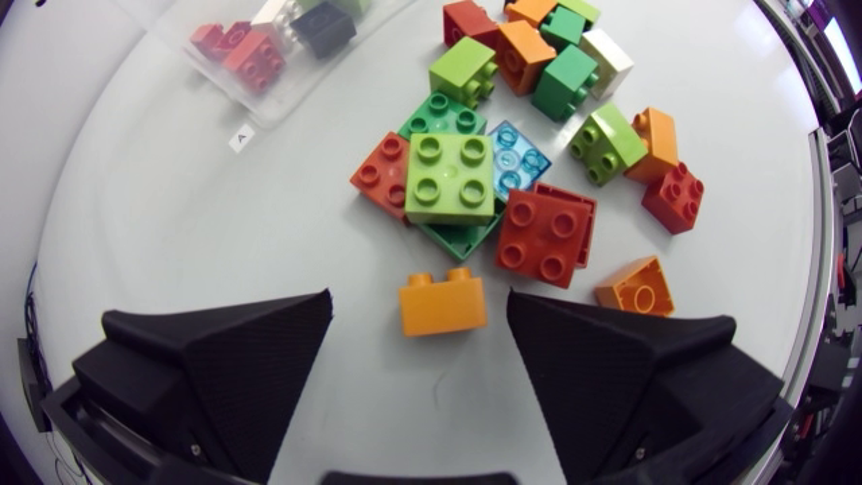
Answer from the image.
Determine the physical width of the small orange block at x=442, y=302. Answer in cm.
2cm.
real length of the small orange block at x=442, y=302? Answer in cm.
3cm.
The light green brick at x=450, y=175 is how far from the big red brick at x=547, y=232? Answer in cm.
4cm.
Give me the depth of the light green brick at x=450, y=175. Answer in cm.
11cm.
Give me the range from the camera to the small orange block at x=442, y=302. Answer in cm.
11cm.
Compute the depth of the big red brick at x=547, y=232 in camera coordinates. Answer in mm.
104mm.
